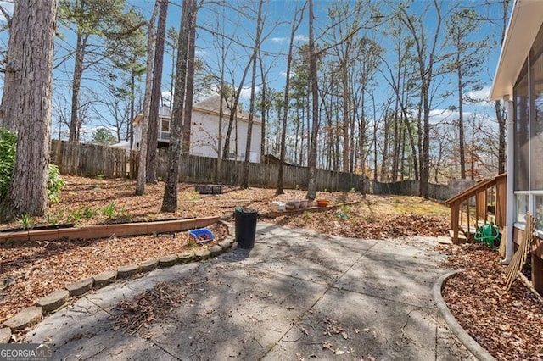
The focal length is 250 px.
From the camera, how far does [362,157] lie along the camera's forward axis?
41.6 feet

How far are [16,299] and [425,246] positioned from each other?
5.63 metres

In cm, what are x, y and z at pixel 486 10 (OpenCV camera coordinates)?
(606, -480, 711)

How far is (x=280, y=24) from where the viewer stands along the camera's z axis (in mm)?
10133

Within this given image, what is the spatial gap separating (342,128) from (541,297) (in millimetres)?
12408

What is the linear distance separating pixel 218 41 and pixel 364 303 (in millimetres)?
10099

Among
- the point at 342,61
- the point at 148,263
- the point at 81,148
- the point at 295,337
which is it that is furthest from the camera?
the point at 342,61

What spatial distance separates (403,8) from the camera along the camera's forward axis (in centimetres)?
937

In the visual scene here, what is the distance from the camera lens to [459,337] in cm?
193

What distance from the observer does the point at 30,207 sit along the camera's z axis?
3996 mm

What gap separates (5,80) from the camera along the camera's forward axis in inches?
204

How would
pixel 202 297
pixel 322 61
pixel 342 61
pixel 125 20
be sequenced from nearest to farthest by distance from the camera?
1. pixel 202 297
2. pixel 125 20
3. pixel 342 61
4. pixel 322 61

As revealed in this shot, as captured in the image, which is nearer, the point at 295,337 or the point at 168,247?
the point at 295,337

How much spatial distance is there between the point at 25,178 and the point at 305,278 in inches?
179

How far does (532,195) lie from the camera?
123 inches

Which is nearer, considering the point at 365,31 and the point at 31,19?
the point at 31,19

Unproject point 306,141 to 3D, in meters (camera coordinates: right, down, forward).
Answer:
(3.89, -4.27, 27.91)

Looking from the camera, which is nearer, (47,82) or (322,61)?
(47,82)

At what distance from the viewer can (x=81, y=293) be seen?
233 centimetres

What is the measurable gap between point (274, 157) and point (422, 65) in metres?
11.4

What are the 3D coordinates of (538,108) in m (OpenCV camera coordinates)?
(3.30, -0.90, 3.12)

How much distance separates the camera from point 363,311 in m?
2.29

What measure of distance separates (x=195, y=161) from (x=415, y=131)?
14328 mm
